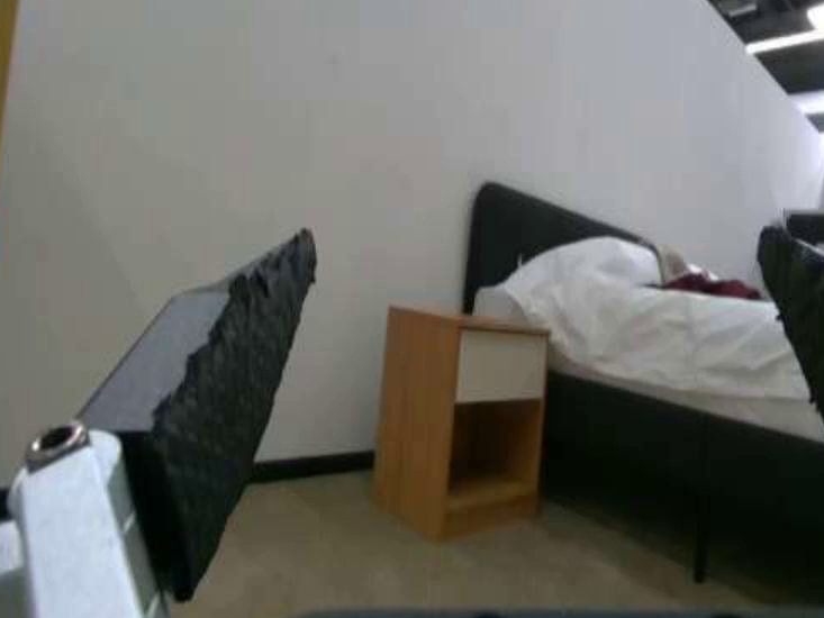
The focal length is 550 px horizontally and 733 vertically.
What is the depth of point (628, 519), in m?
1.70
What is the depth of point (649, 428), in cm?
146.6
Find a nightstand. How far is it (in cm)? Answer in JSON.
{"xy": [462, 378], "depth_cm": 138.0}
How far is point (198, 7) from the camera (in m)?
1.37
